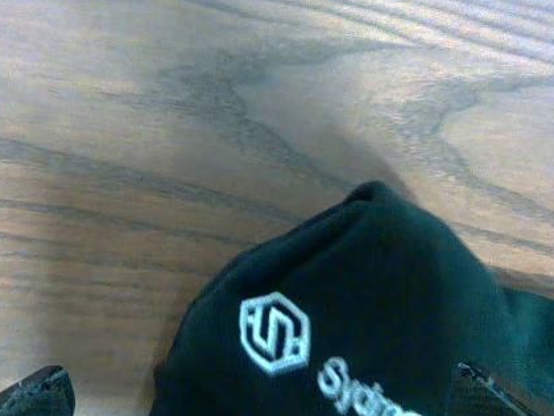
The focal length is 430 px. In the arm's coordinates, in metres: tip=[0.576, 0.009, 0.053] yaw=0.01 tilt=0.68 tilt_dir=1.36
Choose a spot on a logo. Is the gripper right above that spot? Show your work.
Logo: at (275, 322)
Where the gripper would land: (230, 364)
Error right in the image ≈ 0.010 m
Error up in the image ≈ 0.015 m
Image right, in the arm's axes = (cos(yaw), sin(yaw)) = (cos(0.01), sin(0.01)) = (1.000, 0.010)
Image up, in the arm's axes = (-sin(yaw), cos(yaw)) = (-0.010, 1.000)
Move = error right · image right + error up · image up = 0.010 · (1.000, 0.010) + 0.015 · (-0.010, 1.000) = (0.010, 0.015) m
Goal = tip + move = (0.576, 0.009) + (0.010, 0.015) = (0.586, 0.024) m
Length of the move = √(0.010² + 0.015²) = 0.018 m
Lined up (within 0.02 m)? 0.018 < 0.02, so yes
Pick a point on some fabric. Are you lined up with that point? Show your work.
Fabric: at (333, 326)
Where the gripper would land: (230, 364)
Error right in the image ≈ 0.027 m
Error up in the image ≈ 0.014 m
Image right, in the arm's axes = (cos(yaw), sin(yaw)) = (cos(0.01), sin(0.01)) = (1.000, 0.010)
Image up, in the arm's axes = (-sin(yaw), cos(yaw)) = (-0.010, 1.000)
Move = error right · image right + error up · image up = 0.027 · (1.000, 0.010) + 0.014 · (-0.010, 1.000) = (0.027, 0.014) m
Goal = tip + move = (0.576, 0.009) + (0.027, 0.014) = (0.603, 0.023) m
Length of the move = √(0.027² + 0.014²) = 0.030 m
Lined up (within 0.02 m)? 0.030 ≥ 0.02, so no
